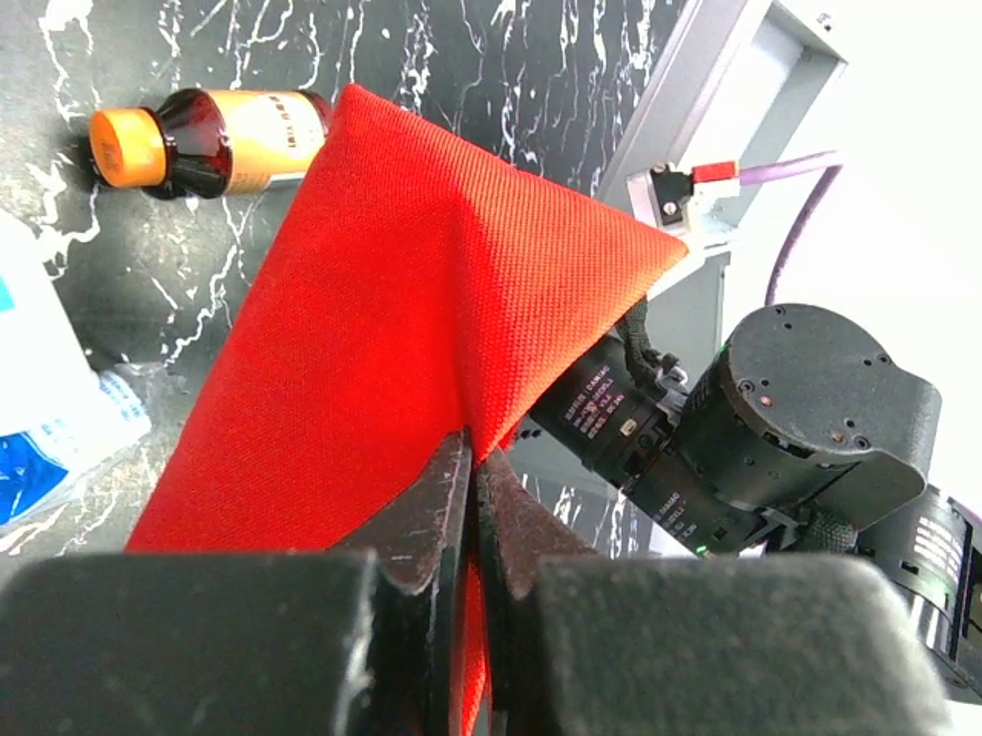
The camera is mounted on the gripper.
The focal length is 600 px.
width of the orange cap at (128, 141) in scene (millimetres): 28
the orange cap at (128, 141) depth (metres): 0.226
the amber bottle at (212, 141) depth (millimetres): 242
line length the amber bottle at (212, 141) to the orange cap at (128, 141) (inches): 1.2
